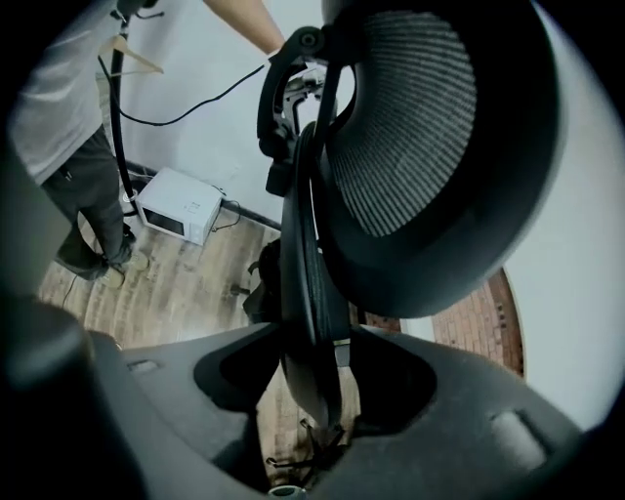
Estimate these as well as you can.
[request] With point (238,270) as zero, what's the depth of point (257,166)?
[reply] around -17.9 cm
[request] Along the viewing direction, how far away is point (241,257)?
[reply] around 109.0 cm
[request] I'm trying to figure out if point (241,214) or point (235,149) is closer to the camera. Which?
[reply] point (235,149)
